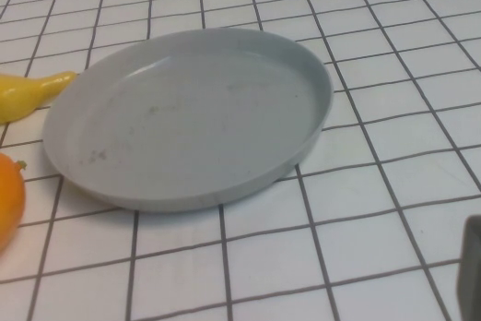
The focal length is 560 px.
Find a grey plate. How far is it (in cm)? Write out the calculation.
Position in the image: (184, 115)
Edges: (47, 159), (331, 83)
Size in the image = √((331 − 47)² + (159 − 83)²) = 294 px
Actual size ≈ 19.4 cm
Depth = focal length × actual size ÷ size in the image = 560 × 19.4 ÷ 294 = 37.0 cm
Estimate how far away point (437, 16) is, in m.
0.508
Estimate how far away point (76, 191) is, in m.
0.357
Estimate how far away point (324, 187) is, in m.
0.343
